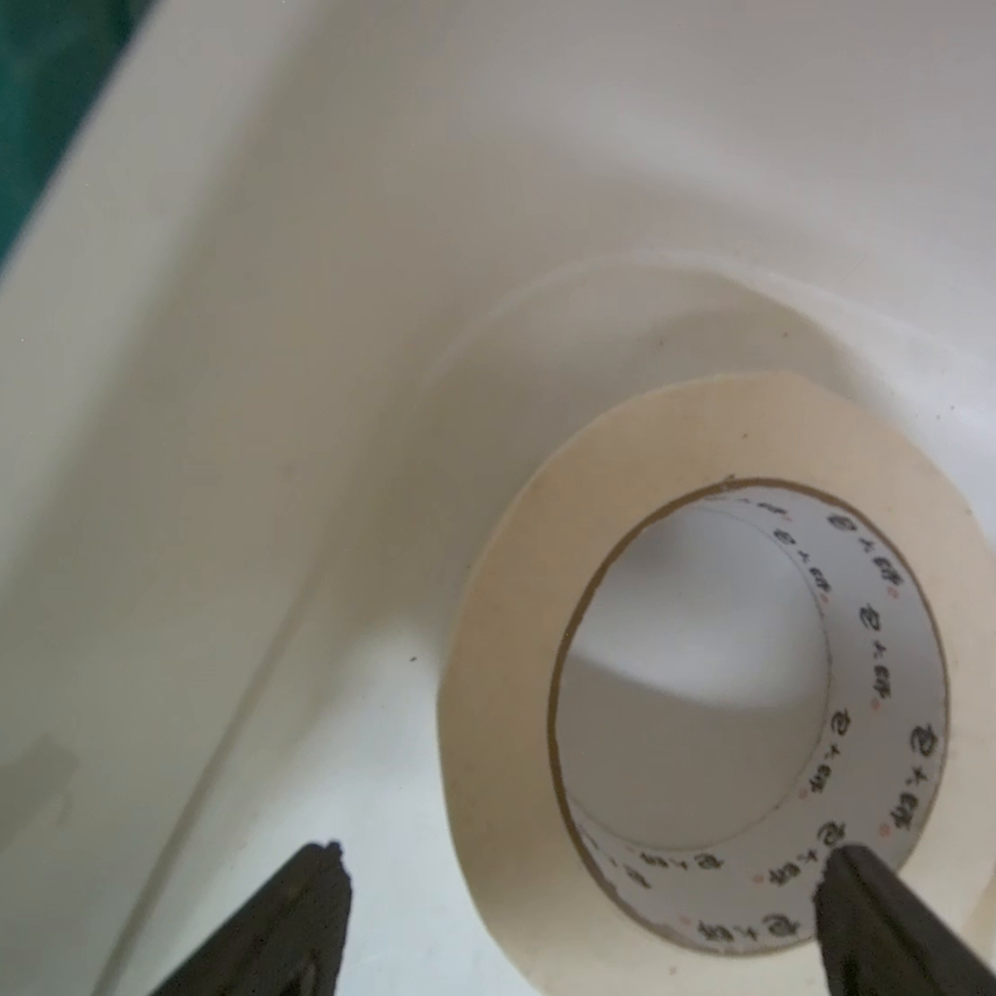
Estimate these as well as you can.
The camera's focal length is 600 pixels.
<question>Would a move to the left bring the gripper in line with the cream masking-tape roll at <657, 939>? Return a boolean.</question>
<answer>False</answer>
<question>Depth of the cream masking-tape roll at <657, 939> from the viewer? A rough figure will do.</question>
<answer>0.11 meters.</answer>
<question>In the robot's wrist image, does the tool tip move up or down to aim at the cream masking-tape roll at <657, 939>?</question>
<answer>Down.</answer>
